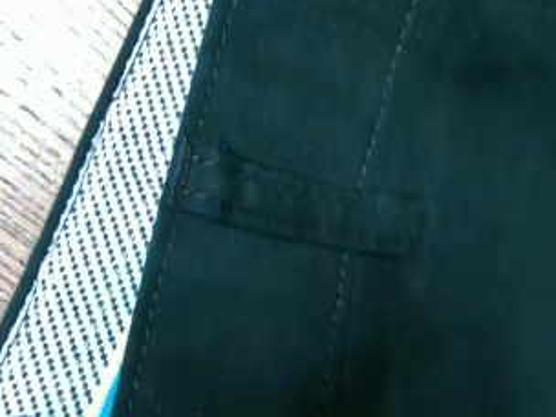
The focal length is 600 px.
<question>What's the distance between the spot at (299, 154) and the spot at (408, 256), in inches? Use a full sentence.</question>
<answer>A straight line from the spot at (299, 154) to the spot at (408, 256) would be 1.4 in long.</answer>
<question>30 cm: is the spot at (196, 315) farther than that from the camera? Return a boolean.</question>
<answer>false</answer>
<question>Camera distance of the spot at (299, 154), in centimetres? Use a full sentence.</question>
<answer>The spot at (299, 154) sits 14.0 cm from the camera.</answer>
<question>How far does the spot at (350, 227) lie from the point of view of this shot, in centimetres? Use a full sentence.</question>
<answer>The z-distance from the camera to the spot at (350, 227) is 14.1 cm.</answer>
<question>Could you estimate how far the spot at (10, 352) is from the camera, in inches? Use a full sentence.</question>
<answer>The camera is separated from the spot at (10, 352) by 5.0 in.</answer>
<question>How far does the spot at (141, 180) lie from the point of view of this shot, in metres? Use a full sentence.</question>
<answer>The z-distance from the camera to the spot at (141, 180) is 0.133 m.</answer>
